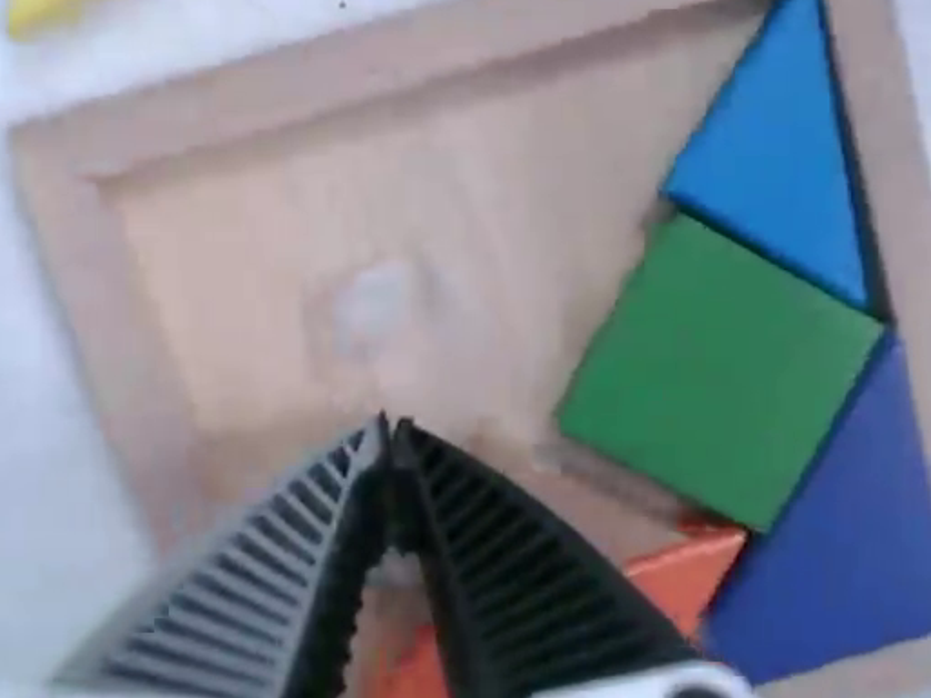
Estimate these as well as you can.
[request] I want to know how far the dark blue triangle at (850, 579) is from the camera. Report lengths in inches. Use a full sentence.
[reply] From the viewpoint of this photo, the dark blue triangle at (850, 579) is 4.9 in away.
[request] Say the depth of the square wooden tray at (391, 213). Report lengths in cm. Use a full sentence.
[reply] The square wooden tray at (391, 213) sits 11.9 cm from the camera.
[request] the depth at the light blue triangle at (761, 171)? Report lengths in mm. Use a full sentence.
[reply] From where the picture was taken, the light blue triangle at (761, 171) is about 114 mm away.
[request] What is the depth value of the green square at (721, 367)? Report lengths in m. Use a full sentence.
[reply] From the viewpoint of this photo, the green square at (721, 367) is 0.117 m away.
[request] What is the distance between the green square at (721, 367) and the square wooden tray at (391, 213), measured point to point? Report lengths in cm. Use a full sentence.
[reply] A string stretched from the green square at (721, 367) to the square wooden tray at (391, 213) would measure 5.2 cm.
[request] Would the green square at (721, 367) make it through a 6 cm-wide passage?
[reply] Yes
